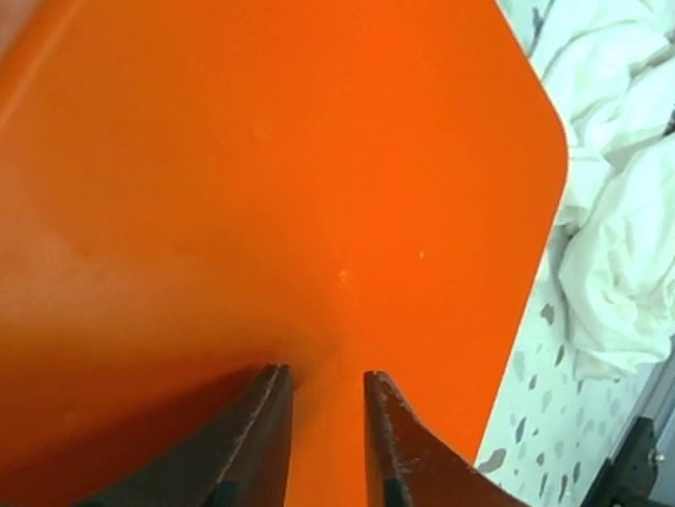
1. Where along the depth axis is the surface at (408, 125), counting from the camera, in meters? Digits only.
0.176
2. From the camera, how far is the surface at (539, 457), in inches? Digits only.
16.0
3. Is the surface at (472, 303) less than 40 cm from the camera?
Yes
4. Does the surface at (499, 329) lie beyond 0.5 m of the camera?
No
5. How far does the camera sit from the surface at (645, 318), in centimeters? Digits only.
41.3
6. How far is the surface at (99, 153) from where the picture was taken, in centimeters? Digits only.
11.5
